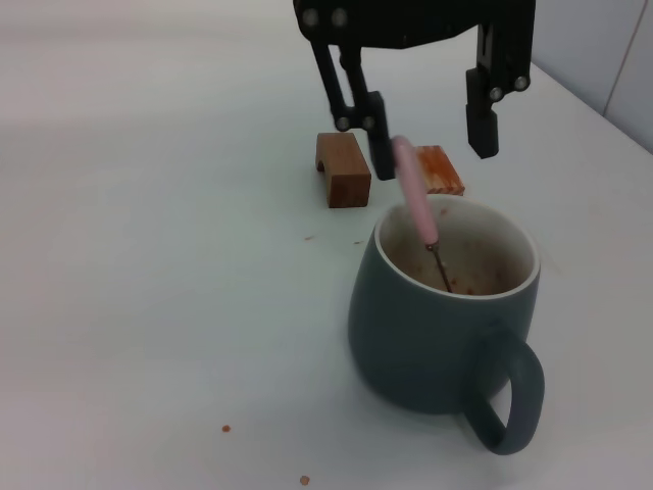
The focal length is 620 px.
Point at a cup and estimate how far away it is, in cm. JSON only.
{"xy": [436, 351], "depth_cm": 29.1}
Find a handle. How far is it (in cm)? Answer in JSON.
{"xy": [502, 349], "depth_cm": 27.3}
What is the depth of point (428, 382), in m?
0.304
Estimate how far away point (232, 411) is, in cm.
31.7
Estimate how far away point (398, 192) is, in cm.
48.3
